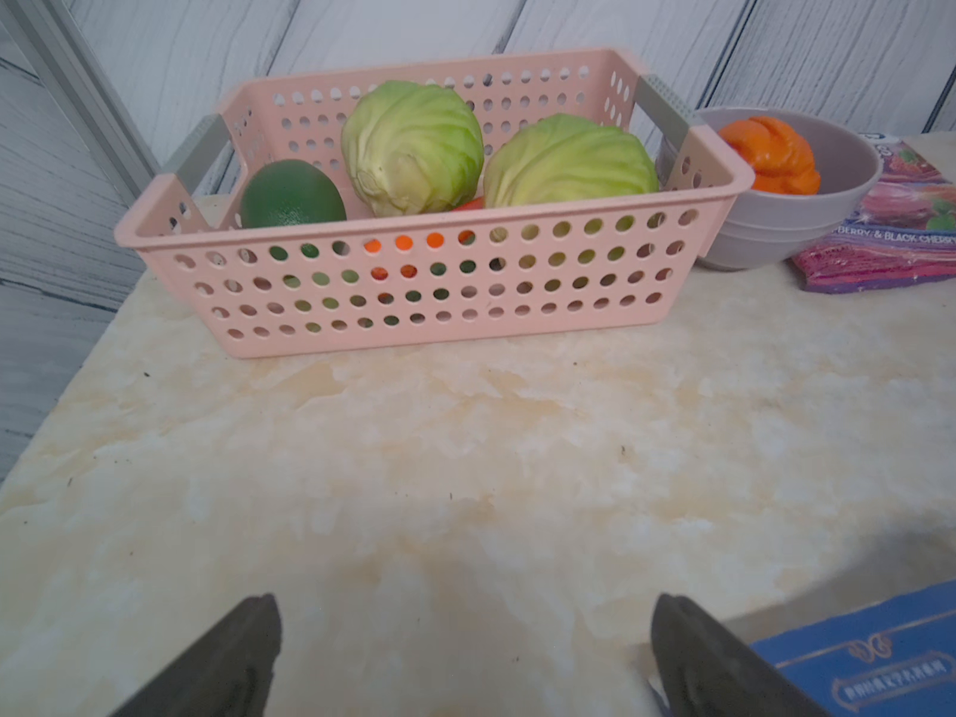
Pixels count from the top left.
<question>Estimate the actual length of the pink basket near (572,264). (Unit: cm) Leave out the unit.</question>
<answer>29.2</answer>
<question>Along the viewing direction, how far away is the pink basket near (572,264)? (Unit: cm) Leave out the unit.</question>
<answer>19.9</answer>
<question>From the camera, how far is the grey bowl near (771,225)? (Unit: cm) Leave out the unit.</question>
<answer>22.1</answer>
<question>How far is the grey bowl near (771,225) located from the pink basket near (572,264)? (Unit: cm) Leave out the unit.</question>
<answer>12.2</answer>
